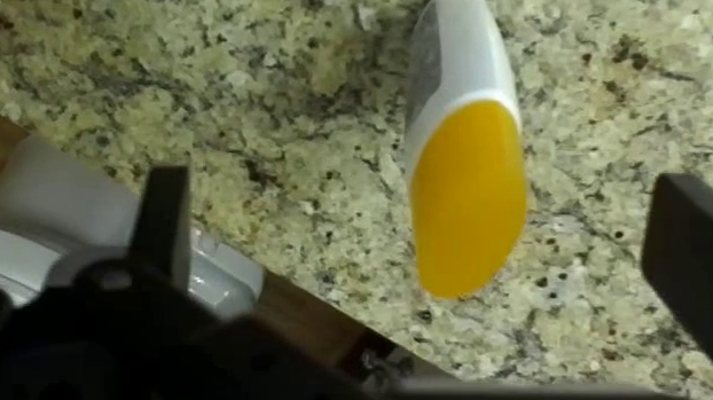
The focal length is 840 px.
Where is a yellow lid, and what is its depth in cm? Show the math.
Pixel: (470, 206)
Opposite edges: (461, 107), (476, 290)
Size in pixels = √((476 − 461)² + (290 − 107)²) = 184 px
Actual size ≈ 4.0 cm
Distance from the camera = focal length × actual size / size in pixels = 840 × 4.0 / 184 = 18.3 cm
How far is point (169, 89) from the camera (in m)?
0.30
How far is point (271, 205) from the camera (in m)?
0.32
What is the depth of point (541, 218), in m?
0.30
